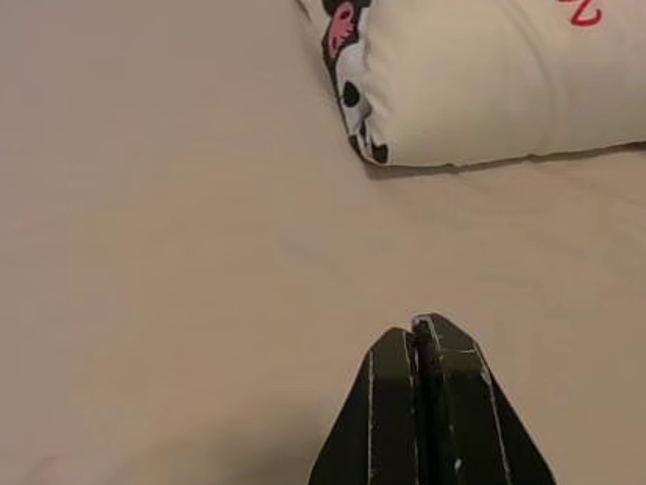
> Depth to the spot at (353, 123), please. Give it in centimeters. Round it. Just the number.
45
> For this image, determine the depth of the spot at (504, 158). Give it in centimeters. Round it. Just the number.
45
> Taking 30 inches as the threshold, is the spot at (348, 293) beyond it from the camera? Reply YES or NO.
NO
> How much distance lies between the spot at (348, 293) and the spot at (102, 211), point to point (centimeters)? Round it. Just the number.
18
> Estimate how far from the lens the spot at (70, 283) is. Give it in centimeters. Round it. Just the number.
41
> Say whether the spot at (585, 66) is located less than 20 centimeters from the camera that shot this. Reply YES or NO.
NO
